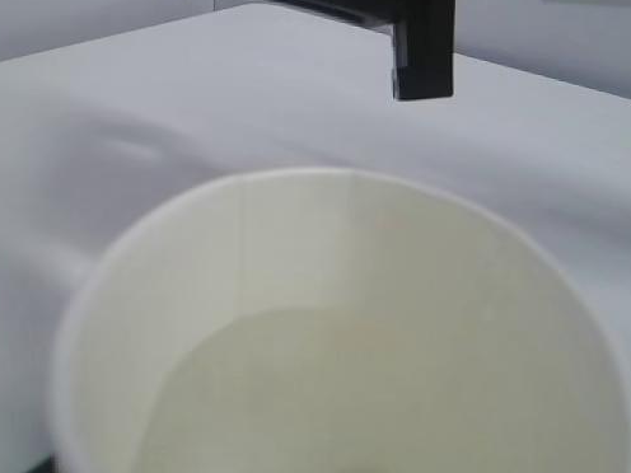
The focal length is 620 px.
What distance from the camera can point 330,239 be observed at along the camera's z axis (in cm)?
11.1

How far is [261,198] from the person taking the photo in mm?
104

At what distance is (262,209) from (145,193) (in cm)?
20.5

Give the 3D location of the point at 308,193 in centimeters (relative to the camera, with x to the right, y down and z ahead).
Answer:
(-0.1, -0.7, 10.6)

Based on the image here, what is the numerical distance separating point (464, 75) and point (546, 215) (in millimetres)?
263

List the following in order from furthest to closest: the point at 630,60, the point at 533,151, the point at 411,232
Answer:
the point at 630,60
the point at 533,151
the point at 411,232

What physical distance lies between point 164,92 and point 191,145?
8.7cm

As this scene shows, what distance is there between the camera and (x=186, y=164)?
0.330 m

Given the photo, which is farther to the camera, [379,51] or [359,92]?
[379,51]

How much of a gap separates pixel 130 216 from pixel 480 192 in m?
0.188

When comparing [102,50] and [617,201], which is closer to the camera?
[617,201]

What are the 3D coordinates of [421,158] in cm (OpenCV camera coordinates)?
(6.5, -4.8, 38.0)

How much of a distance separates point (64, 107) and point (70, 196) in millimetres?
111

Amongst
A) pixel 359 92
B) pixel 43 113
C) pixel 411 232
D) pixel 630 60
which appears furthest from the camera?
pixel 630 60

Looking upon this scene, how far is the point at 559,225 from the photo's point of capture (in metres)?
0.326

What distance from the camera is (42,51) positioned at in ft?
1.546

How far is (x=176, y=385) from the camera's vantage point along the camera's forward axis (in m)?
0.107

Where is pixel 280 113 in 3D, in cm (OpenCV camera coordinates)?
(-2.3, -8.2, 41.4)

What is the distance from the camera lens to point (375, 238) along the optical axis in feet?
0.362

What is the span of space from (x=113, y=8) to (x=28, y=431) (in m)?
0.432

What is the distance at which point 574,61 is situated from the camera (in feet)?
1.866

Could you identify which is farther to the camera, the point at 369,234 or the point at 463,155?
the point at 463,155

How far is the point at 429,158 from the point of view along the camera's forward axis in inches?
15.02
